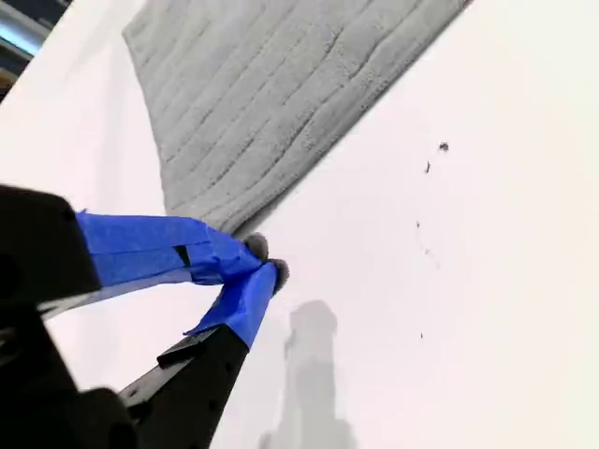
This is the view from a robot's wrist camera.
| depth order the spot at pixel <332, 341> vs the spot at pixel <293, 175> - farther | spot at pixel <293, 175> |
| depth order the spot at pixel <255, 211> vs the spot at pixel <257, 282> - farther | spot at pixel <255, 211> |
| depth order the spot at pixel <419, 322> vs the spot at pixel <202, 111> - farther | spot at pixel <202, 111> |
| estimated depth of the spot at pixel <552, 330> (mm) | 97 |
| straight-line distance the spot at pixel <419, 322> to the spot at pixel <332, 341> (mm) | 28 |
